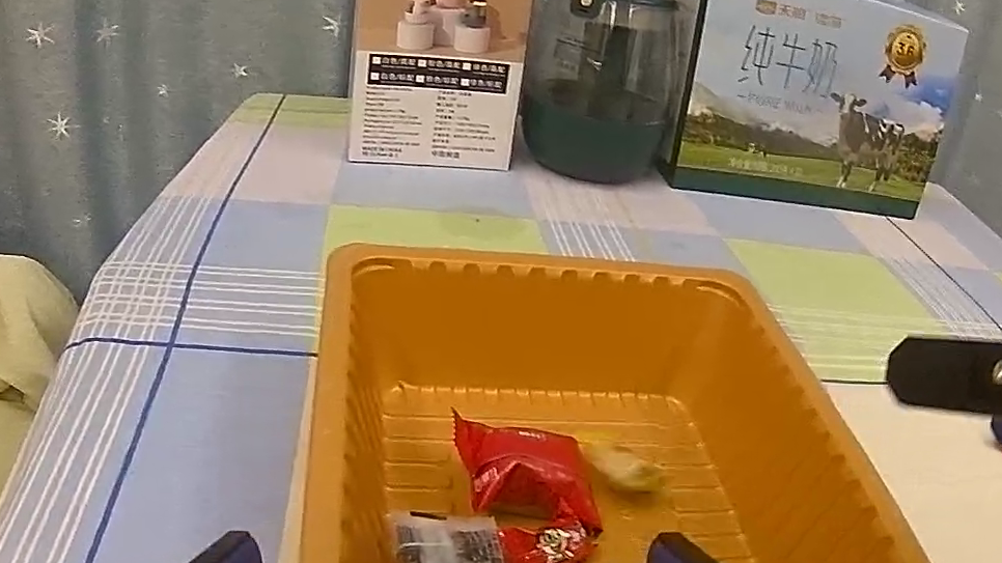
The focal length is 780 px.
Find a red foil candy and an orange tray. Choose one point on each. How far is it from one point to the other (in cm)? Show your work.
Red foil candy: pixel (525, 470), depth ≈ 30.6 cm
Orange tray: pixel (669, 362), depth ≈ 39.8 cm
Offset in the image plane ≈ 9.5 cm
Depth offset = 39.8 - 30.6 = 9.2 cm
Straight-line distance = √(offset in the image plane² + depth offset²) = √(9.5² + 9.2²) = 13.2 cm
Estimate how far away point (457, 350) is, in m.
0.385
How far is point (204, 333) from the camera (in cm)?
40.9
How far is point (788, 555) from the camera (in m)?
0.296
